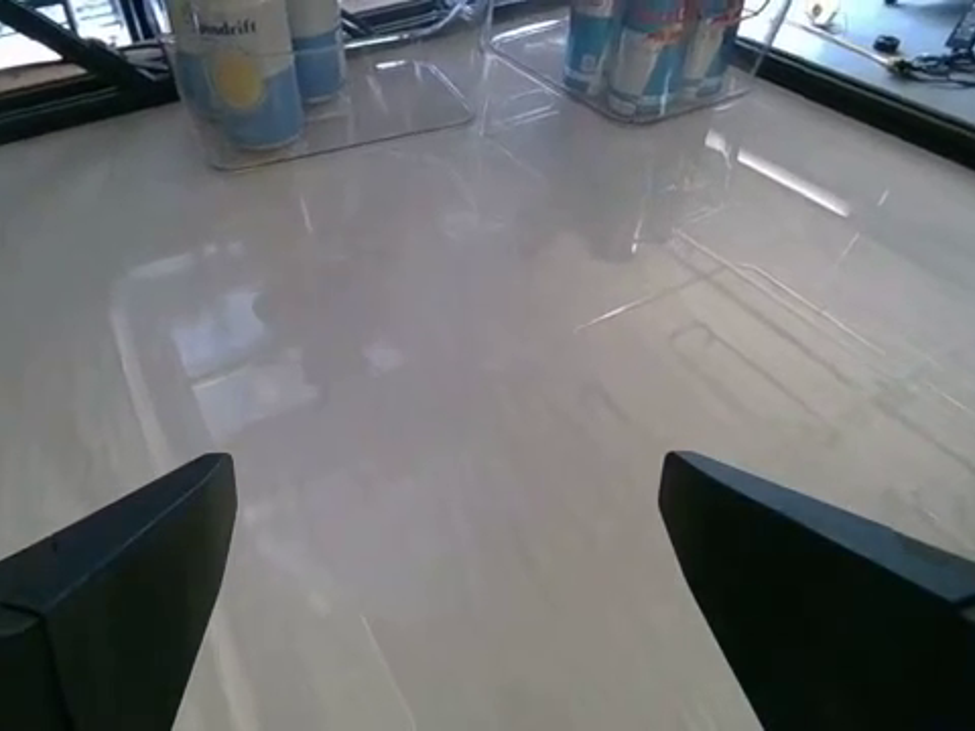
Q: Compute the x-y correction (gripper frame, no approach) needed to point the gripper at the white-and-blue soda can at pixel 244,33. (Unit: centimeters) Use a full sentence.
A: To line the gripper up with the white-and-blue soda can at pixel 244,33 in its own frame, it should move 11.4 cm to the left and 11.2 cm up.
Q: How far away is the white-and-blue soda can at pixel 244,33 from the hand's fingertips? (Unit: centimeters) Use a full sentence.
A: The Euclidean distance from the gripper fingertips to the white-and-blue soda can at pixel 244,33 is 43.9 cm.
